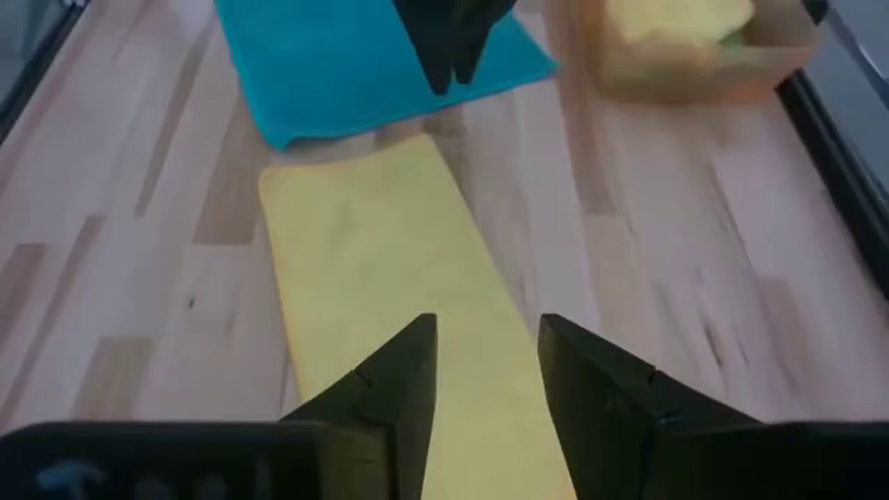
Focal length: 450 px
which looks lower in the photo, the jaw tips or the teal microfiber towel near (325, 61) the jaw tips
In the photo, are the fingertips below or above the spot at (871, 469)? above
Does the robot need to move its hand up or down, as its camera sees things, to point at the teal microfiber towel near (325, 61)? up
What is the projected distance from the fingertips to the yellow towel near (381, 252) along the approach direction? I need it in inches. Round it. 9 inches
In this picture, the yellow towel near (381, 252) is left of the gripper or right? left
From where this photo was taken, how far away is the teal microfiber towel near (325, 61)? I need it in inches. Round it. 18 inches
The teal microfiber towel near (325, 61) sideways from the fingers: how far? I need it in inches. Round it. left: 5 inches
